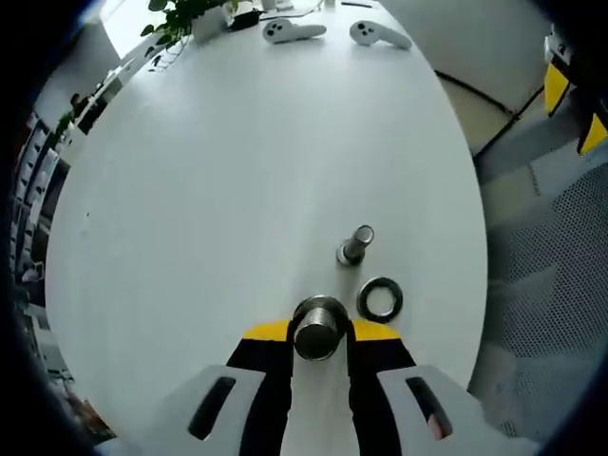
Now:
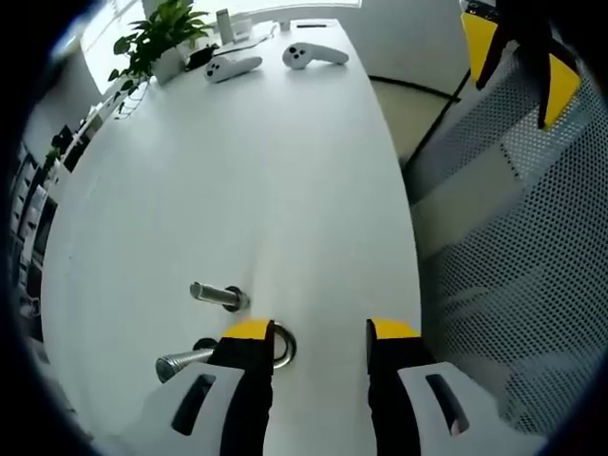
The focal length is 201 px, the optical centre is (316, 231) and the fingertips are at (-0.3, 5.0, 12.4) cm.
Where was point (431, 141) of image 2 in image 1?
[500, 140]
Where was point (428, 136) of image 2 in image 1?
[498, 137]
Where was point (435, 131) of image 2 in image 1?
[505, 133]
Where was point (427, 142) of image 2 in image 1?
[496, 142]
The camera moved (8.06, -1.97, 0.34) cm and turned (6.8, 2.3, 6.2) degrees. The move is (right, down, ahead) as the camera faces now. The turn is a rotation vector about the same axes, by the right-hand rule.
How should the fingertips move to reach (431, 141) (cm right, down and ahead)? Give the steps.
In image 1: (500, 140)
Lens distortion: too large to triangulate
Estimated depth ~ 15.2 cm
Right of the camera ~ 10.8 cm
Down from the camera ~ -8.4 cm
Offset = (right, down, depth) - fingertips = (10.8, -8.4, 15.2) - (-0.3, 5.0, 12.4) = (11.1, -13.4, 2.8) cm
Between the fingers? no
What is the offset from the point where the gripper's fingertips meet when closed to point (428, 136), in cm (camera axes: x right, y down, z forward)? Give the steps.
In image 1: (498, 137)
Lens distortion: too large to triangulate
Estimated depth ~ 15.5 cm
Right of the camera ~ 10.7 cm
Down from the camera ~ -9.1 cm
Offset = (right, down, depth) - fingertips = (10.7, -9.1, 15.5) - (-0.3, 5.0, 12.4) = (11.0, -14.1, 3.1) cm
Between the fingers? no
